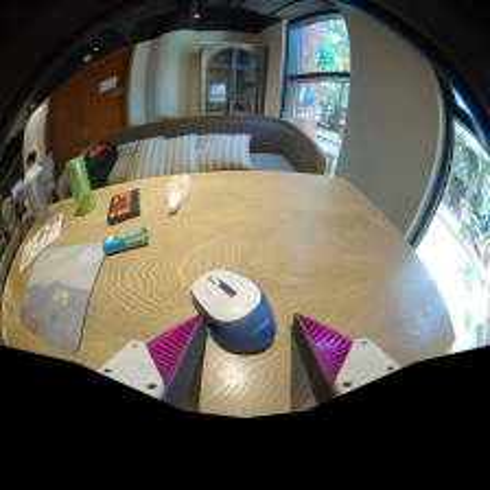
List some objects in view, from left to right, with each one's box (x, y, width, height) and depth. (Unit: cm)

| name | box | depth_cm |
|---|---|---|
| grey sofa | [57, 116, 269, 83] | 126.1 |
| black backpack | [85, 142, 33, 48] | 100.9 |
| black and orange box | [107, 188, 33, 37] | 34.6 |
| striped pillow | [107, 140, 33, 46] | 109.9 |
| striped pillow | [129, 133, 70, 46] | 102.4 |
| white plastic bottle | [164, 175, 28, 39] | 39.0 |
| white and blue computer mouse | [190, 269, 86, 85] | 17.0 |
| striped pillow | [197, 133, 57, 40] | 105.6 |

